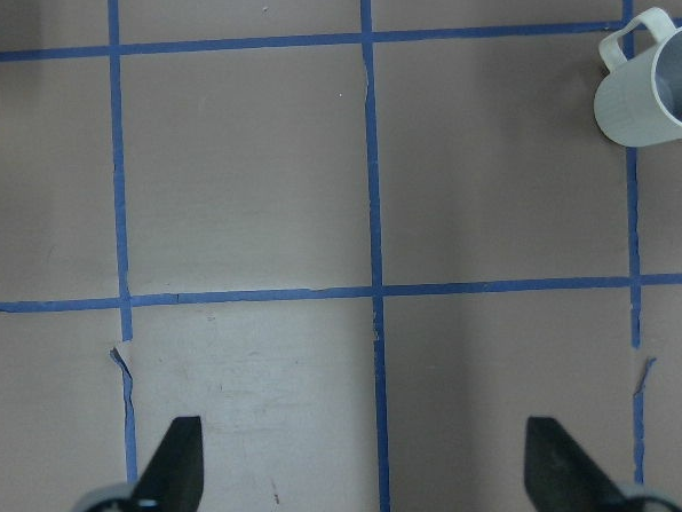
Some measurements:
Q: Move the end effector until it points at the cup at (x=637, y=105) — how far in each direction, sideways and vertical? Answer in centimetres.
A: right by 24.0, up by 13.3
Q: From the fingertips, how far forward (along the gripper axis) is the cup at (x=637, y=105)? Answer in centimetres.
A: 28.0
